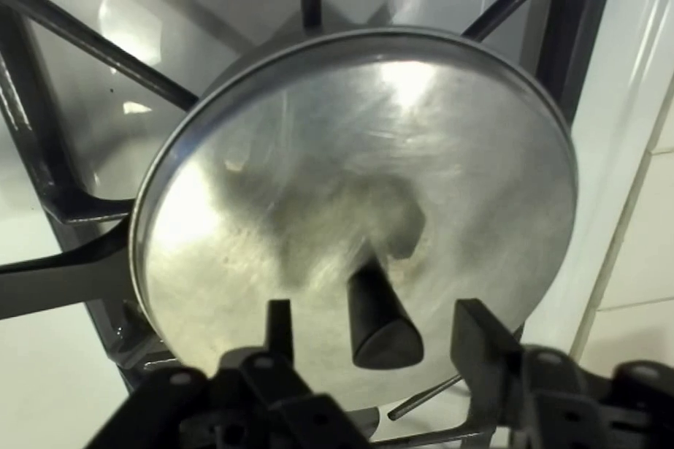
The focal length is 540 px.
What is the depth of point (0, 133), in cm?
24.0
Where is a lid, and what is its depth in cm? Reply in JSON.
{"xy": [377, 150], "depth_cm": 15.7}
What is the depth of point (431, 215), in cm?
17.3
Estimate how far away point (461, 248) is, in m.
0.182
